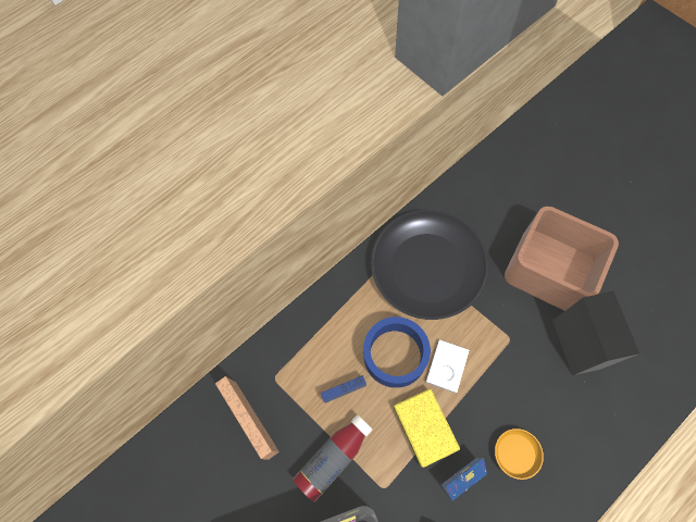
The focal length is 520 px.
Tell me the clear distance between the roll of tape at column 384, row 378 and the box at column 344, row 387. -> approximately 11 mm
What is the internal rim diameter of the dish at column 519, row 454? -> approximately 62 mm
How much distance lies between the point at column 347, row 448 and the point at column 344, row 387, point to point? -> approximately 83 mm
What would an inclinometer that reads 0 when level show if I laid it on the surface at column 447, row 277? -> approximately 0 deg
